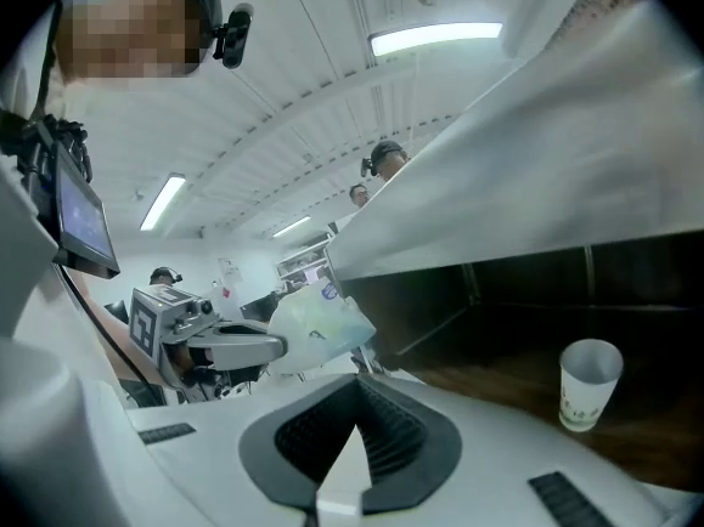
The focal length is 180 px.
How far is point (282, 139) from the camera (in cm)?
207.8
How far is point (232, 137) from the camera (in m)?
1.684
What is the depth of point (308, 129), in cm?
208.4
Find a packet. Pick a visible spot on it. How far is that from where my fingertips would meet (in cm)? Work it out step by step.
Where the fingertips would meet: pixel (347, 364), depth ≈ 10.7 cm
Packet: pixel (321, 324), depth ≈ 19.8 cm
Forward = object depth − fingertip depth = 19.8 − 10.7 = 9.1 cm
Right of the fingertips ≈ -3.5 cm
Down from the fingertips ≈ -0.2 cm
Total distance = √(forward² + right² + down²) = √(9.1² + (-3.5)² + (-0.2)²) = 9.8 cm
